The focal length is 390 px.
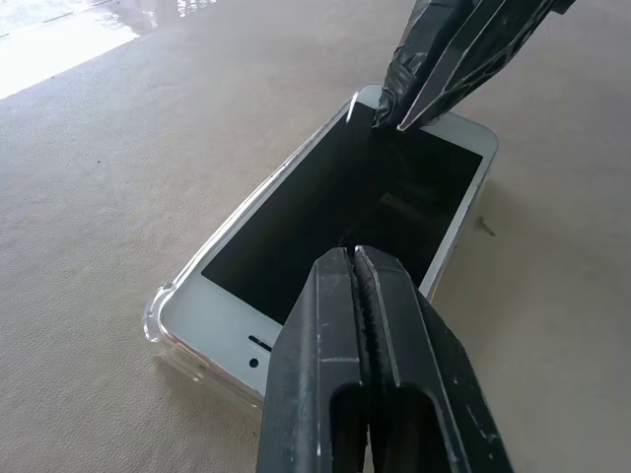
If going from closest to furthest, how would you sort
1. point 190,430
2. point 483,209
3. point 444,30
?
point 190,430 → point 444,30 → point 483,209

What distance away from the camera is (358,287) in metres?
0.079

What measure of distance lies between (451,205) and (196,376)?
9.5cm

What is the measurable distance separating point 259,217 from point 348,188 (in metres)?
0.033

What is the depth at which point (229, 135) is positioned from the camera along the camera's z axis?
15.6cm

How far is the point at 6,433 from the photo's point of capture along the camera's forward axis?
0.089 meters

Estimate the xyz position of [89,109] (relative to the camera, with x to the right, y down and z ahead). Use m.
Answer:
(-0.093, -0.053, 0.157)

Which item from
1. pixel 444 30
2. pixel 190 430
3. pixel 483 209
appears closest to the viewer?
pixel 190 430

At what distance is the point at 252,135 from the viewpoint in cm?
15.8

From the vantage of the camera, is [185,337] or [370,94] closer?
[185,337]

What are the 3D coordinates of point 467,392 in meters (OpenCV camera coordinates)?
(0.022, 0.023, 0.057)

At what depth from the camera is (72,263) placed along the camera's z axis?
116 mm

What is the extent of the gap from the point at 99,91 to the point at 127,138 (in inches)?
1.36

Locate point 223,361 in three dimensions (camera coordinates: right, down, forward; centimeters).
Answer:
(-2.3, 3.0, 9.5)

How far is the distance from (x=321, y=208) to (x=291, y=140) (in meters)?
0.042

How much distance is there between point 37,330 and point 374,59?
0.626ft

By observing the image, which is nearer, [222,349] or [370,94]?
[222,349]

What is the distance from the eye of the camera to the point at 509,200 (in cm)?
15.2

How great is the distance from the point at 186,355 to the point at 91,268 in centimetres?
4.4

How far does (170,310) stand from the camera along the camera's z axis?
100 mm

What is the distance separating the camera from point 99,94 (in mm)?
163

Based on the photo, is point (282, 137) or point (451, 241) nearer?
point (451, 241)

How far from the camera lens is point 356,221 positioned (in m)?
0.130
